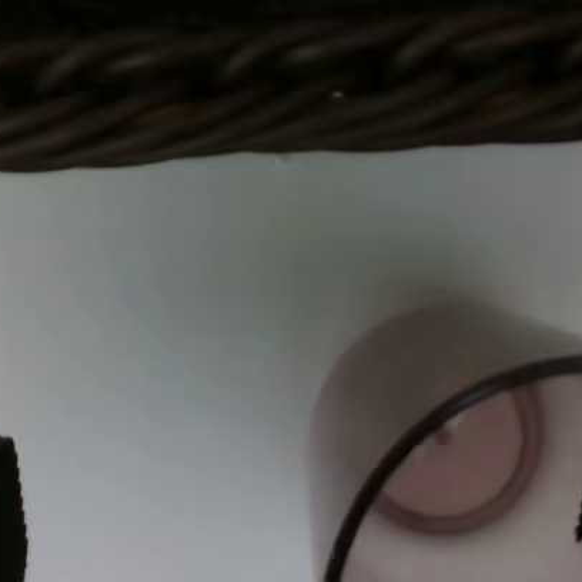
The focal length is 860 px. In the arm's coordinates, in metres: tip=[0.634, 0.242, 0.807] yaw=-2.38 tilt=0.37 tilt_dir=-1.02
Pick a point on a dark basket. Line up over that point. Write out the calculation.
Dark basket: at (276, 99)
Going straight down, the gripper lands at: (269, 358)
Gap right in the image ~ -0.005 m
Gap up in the image ~ 0.049 m
Image right, in the arm's axes = (cos(yaw), sin(yaw)) = (cos(-2.38), sin(-2.38)) = (-0.724, -0.690)
Image up, in the arm's axes = (-sin(yaw), cos(yaw)) = (0.690, -0.724)
Move = gap right * image right + gap up * image up = -0.005 * (-0.724, -0.690) + 0.049 * (0.690, -0.724) = (0.037, -0.032) m
Target = tip + move = (0.634, 0.242) + (0.037, -0.032) = (0.671, 0.210) m
Distance to move = sqrt(0.037**2 + (-0.032)**2) = 0.049 m
Lined up to begin with (within 0.02 m)? 0.049 >= 0.02, so no
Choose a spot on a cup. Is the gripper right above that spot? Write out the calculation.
Cup: at (447, 467)
Going straight down, the gripper lands at: (269, 358)
Gap right in the image ~ 0.042 m
Gap up in the image ~ -0.027 m
Image right, in the arm's axes = (cos(yaw), sin(yaw)) = (cos(-2.38), sin(-2.38)) = (-0.724, -0.690)
Image up, in the arm's axes = (-sin(yaw), cos(yaw)) = (0.690, -0.724)
Move = gap right * image right + gap up * image up = 0.042 * (-0.724, -0.690) + (-0.027) * (0.690, -0.724) = (-0.049, -0.009) m
Target = tip + move = (0.634, 0.242) + (-0.049, -0.009) = (0.585, 0.233) m
Distance to move = sqrt((-0.049)**2 + (-0.009)**2) = 0.050 m
Lined up (within 0.02 m)? 0.050 >= 0.02, so no
